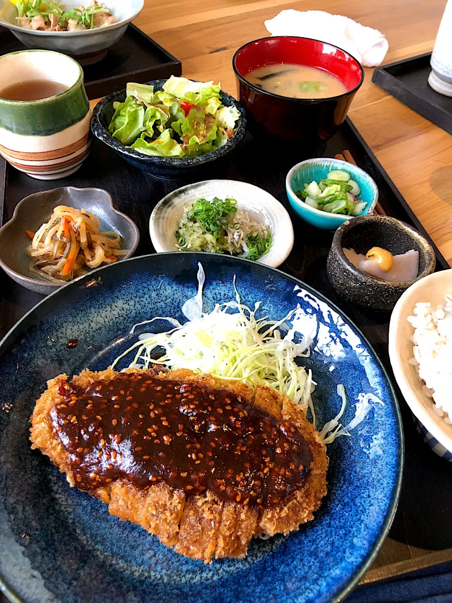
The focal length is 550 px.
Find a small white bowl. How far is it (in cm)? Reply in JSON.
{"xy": [244, 203], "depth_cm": 45.2}
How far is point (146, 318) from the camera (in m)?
0.386
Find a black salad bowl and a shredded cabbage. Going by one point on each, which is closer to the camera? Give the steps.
Black salad bowl: at (165, 163), depth ≈ 43.7 cm
Shredded cabbage: at (241, 353), depth ≈ 37.5 cm
Comparison: 37.5 < 43.7
Answer: shredded cabbage
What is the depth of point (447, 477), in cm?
32.7
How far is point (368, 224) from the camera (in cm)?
40.7
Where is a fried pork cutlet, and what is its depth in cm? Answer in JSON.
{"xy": [191, 446], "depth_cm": 29.5}
